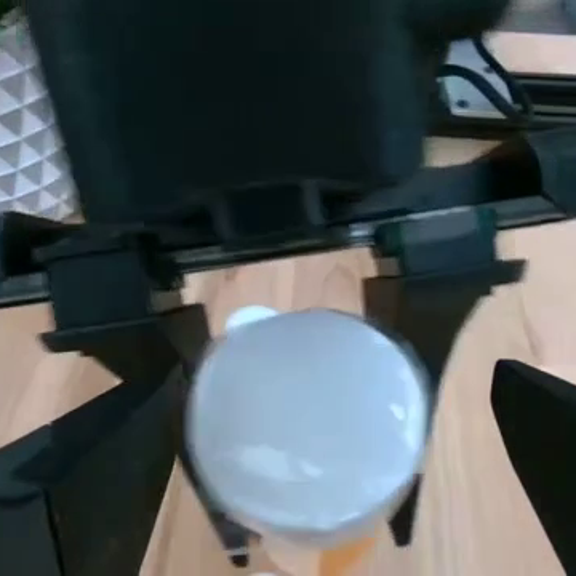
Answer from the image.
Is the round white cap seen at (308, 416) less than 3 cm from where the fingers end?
Yes

